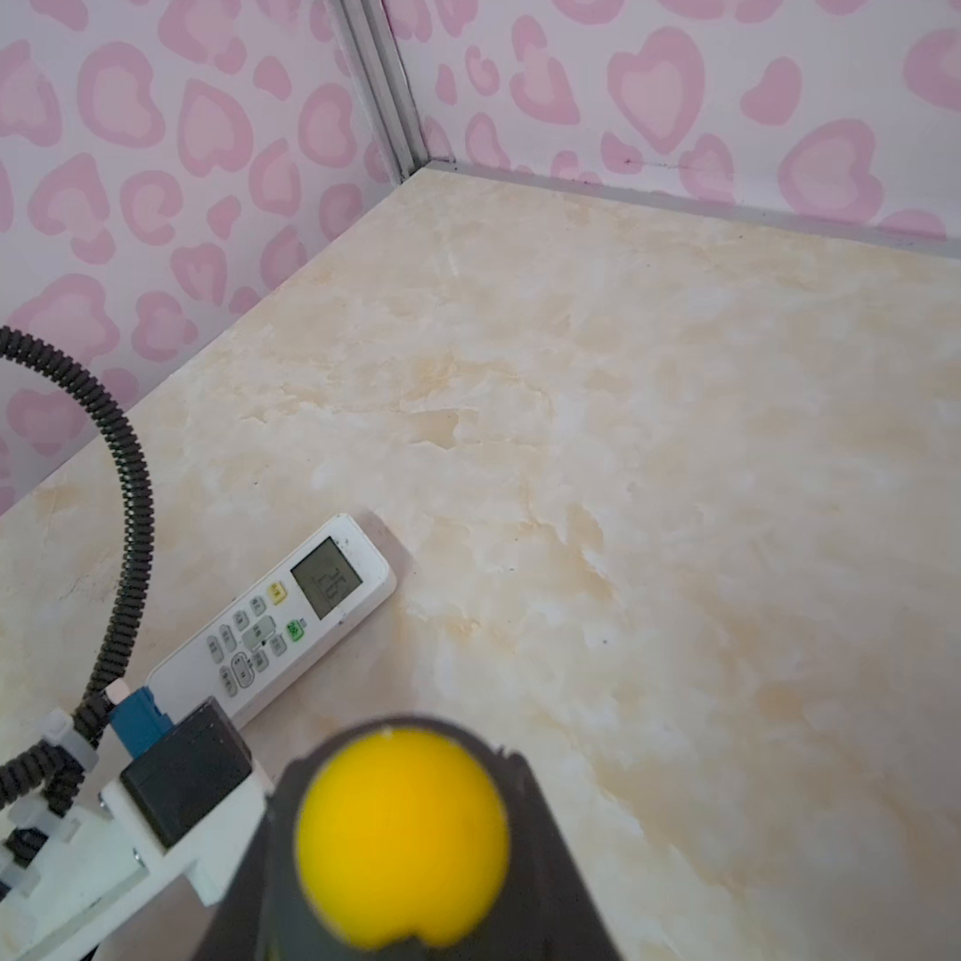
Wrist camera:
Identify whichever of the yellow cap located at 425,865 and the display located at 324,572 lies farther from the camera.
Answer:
The display is further.
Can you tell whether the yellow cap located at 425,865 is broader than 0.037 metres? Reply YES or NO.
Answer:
NO
